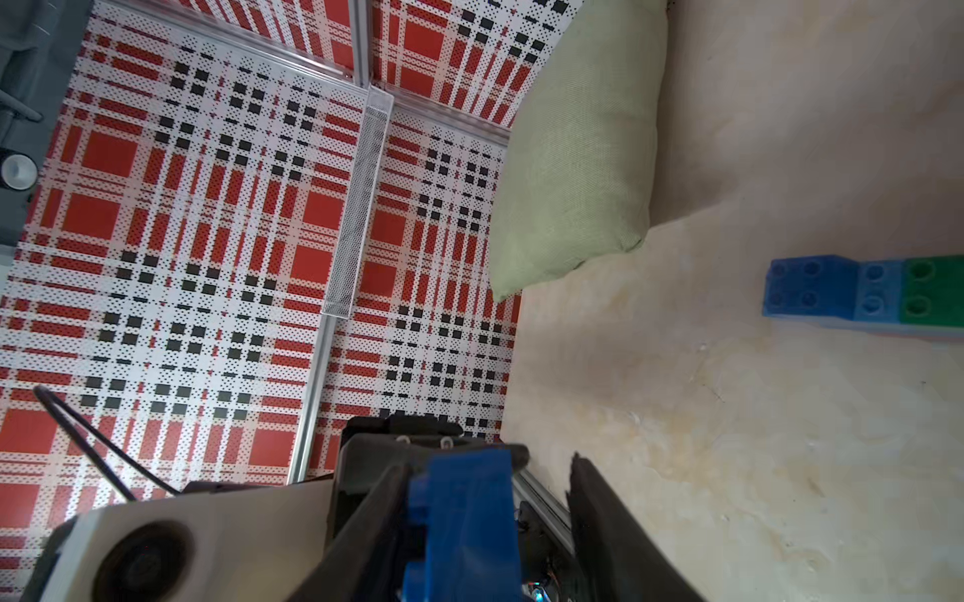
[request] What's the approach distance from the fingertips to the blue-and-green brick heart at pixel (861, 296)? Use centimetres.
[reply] 10 cm.
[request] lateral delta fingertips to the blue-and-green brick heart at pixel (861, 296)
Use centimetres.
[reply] 20 cm to the right.
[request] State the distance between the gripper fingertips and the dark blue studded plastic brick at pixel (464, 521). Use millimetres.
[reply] 23 mm.
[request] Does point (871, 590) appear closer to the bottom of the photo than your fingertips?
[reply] Yes.
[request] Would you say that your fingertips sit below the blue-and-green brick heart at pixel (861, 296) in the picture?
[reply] Yes.
